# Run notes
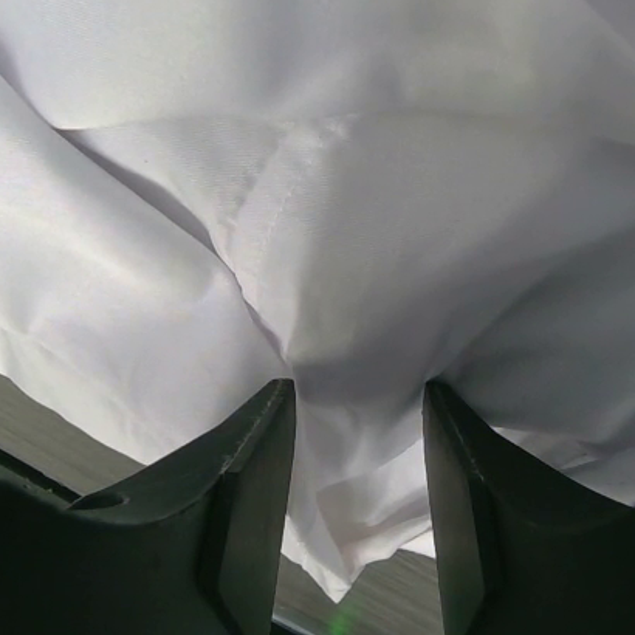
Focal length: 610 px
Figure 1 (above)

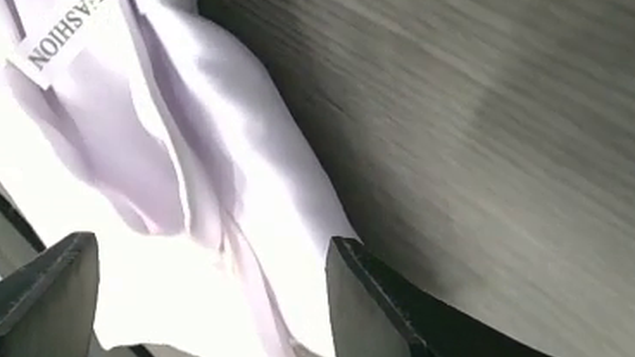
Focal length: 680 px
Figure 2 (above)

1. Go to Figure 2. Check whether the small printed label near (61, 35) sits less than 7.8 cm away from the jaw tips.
nope
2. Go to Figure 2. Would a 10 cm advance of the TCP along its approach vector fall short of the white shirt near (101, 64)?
nope
